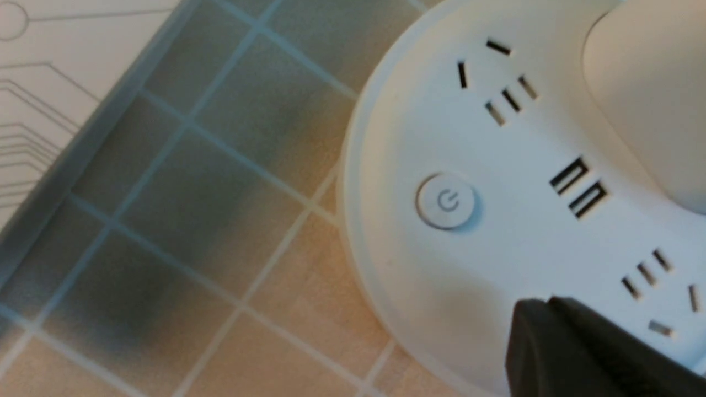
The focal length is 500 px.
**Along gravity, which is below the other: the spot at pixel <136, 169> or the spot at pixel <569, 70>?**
The spot at pixel <136, 169> is lower.

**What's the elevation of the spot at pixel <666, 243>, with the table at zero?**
It's 3.1cm up.

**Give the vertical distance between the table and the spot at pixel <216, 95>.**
It's 0.0cm up.

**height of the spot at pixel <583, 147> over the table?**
It's 3.1cm up.

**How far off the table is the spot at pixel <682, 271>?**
Its height is 3.2cm.

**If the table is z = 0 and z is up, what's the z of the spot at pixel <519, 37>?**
Its height is 3.0cm.

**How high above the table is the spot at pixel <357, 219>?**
It's 2.7cm up.

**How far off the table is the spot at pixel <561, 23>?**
Its height is 3.0cm.

